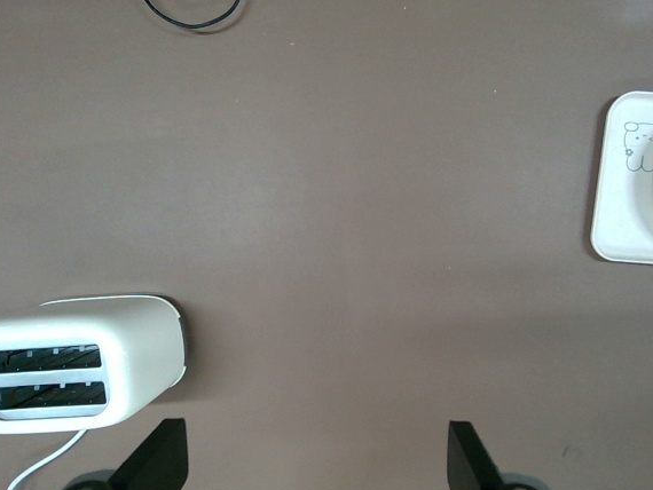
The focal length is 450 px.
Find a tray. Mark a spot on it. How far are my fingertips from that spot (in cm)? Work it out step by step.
Where the fingertips would meet: at (317, 447), depth ≈ 16.4 cm
Tray: at (630, 229), depth ≈ 59.5 cm
Ahead = object depth - fingertip depth = 59.5 - 16.4 = 43.1 cm
Right of the fingertips ≈ 39.6 cm
Down from the fingertips ≈ -13.0 cm
Straight-line distance = √(ahead² + right² + down²) = √(43.1² + 39.6² + (-13.0)²) = 60.0 cm
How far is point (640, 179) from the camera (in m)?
0.59
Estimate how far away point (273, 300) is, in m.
0.62
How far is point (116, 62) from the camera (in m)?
0.60
